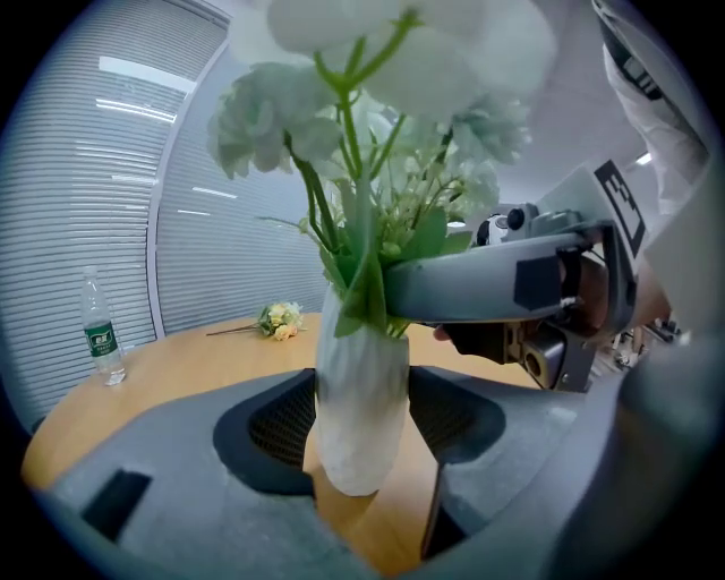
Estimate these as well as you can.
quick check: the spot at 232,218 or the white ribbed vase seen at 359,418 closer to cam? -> white ribbed vase seen at 359,418
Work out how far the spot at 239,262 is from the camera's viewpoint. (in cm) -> 69.0
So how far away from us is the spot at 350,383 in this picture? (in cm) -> 7.8
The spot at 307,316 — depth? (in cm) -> 69.0
